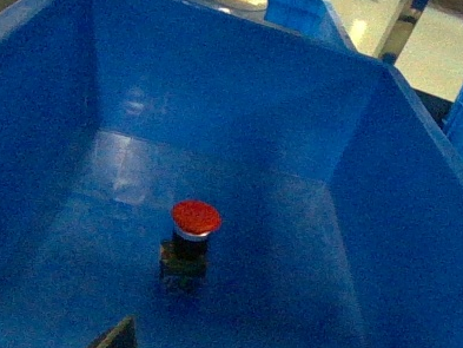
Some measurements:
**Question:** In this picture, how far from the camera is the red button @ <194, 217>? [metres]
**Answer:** 0.375 metres

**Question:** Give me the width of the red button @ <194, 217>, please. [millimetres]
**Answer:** 38 millimetres

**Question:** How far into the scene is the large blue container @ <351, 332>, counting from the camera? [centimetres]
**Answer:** 44.4 centimetres

